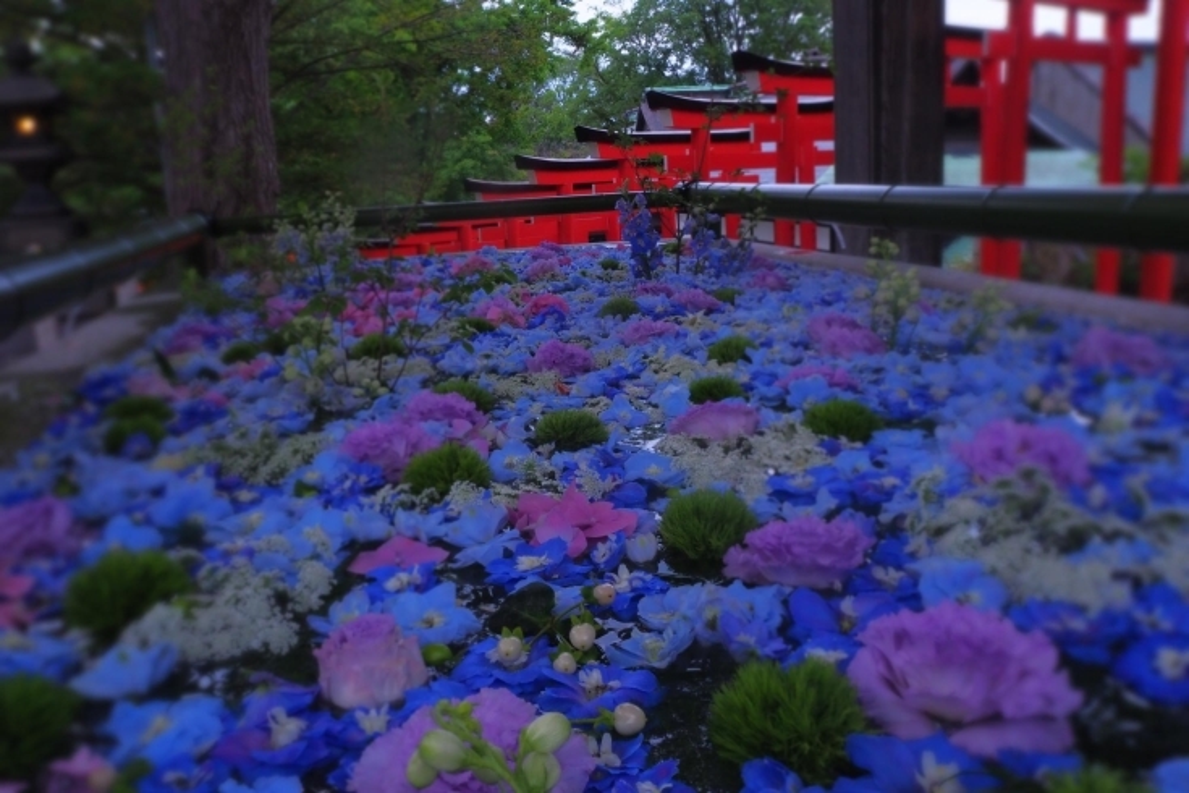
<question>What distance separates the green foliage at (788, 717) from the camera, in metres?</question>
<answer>0.516 m</answer>
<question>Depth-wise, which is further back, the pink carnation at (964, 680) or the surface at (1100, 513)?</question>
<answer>the pink carnation at (964, 680)</answer>
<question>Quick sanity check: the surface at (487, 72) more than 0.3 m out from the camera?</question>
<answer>yep</answer>
